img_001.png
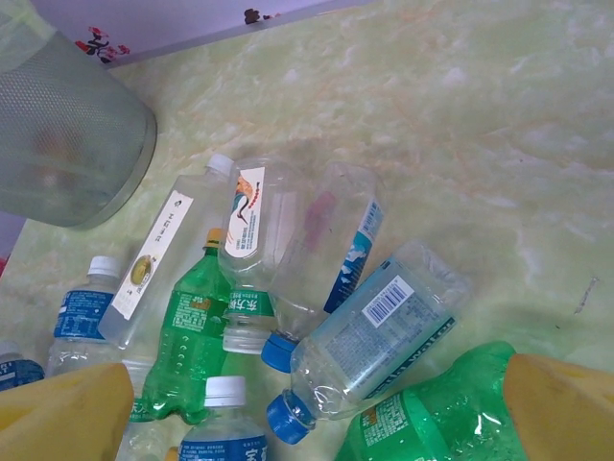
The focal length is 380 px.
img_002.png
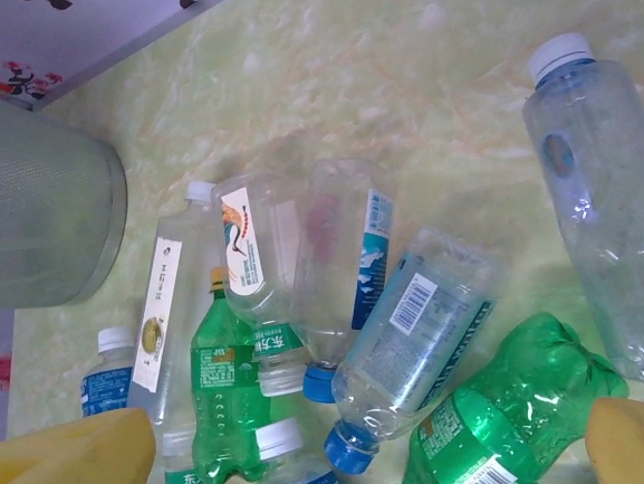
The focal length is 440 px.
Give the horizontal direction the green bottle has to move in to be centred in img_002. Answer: left
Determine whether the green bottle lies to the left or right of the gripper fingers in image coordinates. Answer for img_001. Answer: left
